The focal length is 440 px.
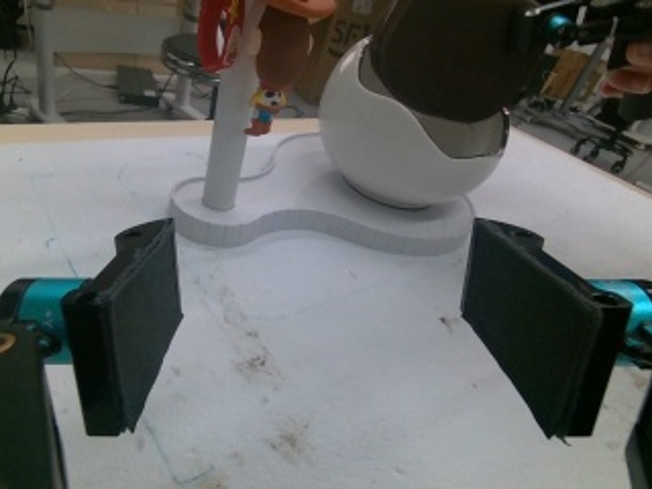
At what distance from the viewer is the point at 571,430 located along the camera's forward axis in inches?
3.11

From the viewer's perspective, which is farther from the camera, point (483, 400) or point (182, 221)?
point (182, 221)

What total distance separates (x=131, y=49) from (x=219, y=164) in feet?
6.102

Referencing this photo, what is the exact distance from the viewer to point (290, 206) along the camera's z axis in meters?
0.292

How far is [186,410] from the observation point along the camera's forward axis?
0.548 feet

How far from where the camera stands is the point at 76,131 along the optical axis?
322mm

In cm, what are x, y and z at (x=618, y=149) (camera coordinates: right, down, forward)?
(214.6, -70.2, 346.8)

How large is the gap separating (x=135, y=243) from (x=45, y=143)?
0.270 meters

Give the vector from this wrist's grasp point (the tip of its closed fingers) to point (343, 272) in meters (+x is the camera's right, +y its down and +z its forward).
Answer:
(0.011, 0.009, 0.160)

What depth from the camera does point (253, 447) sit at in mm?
164

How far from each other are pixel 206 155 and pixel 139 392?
0.970 feet

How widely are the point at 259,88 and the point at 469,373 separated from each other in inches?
6.99

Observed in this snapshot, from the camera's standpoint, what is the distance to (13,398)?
0.050 meters

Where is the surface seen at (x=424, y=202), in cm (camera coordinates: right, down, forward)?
(6.9, -3.0, 32.0)

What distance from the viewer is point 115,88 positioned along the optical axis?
2.039 m

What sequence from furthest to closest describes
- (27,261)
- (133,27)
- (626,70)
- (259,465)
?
1. (133,27)
2. (626,70)
3. (27,261)
4. (259,465)

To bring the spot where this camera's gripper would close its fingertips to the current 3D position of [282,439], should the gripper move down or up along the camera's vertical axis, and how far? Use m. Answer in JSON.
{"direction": "down", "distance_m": 0.068}

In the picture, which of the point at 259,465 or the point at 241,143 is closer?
the point at 259,465

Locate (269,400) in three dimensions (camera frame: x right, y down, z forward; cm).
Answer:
(-2.4, 6.5, 18.3)

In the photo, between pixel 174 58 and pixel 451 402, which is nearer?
pixel 451 402

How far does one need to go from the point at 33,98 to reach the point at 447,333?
1892mm

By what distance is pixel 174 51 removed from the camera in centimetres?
103.7

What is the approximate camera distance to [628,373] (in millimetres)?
274

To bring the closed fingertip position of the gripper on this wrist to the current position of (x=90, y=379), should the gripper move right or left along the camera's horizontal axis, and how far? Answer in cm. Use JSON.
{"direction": "left", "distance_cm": 3.7}

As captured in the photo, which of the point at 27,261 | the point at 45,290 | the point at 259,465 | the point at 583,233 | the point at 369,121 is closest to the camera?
the point at 45,290

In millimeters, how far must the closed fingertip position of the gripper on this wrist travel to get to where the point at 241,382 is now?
95

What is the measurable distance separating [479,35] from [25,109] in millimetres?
1839
